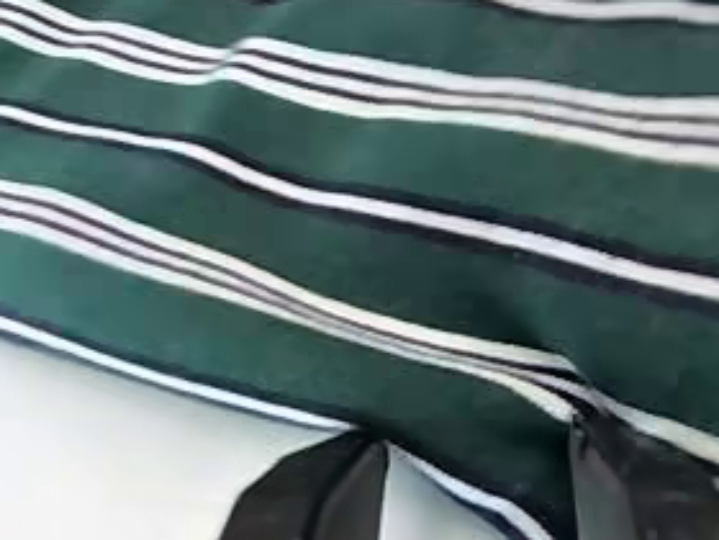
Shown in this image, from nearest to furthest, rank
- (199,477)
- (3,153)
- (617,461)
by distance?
(617,461) → (199,477) → (3,153)

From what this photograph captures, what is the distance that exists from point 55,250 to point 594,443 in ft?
0.304

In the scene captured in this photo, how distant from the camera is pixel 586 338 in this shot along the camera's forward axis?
0.093m

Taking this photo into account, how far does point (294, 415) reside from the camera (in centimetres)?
10.6

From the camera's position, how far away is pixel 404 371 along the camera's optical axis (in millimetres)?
102

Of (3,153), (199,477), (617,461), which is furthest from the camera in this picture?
(3,153)

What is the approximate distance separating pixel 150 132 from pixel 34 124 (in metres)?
0.024

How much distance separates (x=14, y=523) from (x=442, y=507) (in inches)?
2.66

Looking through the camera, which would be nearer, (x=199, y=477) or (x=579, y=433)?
(x=579, y=433)

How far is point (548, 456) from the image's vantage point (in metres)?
0.090

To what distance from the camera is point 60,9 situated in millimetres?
164

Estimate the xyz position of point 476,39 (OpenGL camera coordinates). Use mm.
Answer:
(17, 33, -113)

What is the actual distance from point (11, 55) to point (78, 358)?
6.7 cm

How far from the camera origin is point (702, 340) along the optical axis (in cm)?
8.6

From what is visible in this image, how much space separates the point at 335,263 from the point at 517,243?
0.027m

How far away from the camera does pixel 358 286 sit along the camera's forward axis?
0.109 metres

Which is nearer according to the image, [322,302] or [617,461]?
[617,461]

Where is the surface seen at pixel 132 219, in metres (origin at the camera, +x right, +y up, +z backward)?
(-0.034, 0.007, -0.129)

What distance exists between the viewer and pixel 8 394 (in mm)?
131

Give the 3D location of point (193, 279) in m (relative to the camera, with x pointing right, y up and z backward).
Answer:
(-0.023, -0.002, -0.119)

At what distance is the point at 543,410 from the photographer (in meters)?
0.093

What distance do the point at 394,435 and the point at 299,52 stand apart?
0.062 meters

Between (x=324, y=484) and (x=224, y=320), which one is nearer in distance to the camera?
(x=324, y=484)
